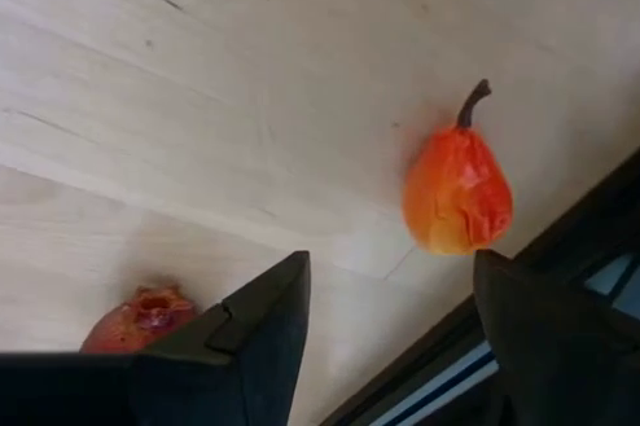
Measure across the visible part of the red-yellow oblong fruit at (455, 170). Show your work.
Real span ≈ 2.4 cm
Opposite edges: (407, 181), (497, 162)
Apparent span = √((497 - 407)² + (181 - 162)²) = 92 px
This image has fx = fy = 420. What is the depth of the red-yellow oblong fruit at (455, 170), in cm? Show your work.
Distance = focal length × real span / apparent span = 420 × 2.4 / 92 = 11.0 cm
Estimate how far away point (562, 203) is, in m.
0.13
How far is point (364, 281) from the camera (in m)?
0.16
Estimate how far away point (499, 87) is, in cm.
10.4
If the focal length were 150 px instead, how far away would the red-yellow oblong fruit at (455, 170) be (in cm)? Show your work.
Distance = focal length × real span / apparent span = 150 × 2.4 / 92 = 3.9 cm
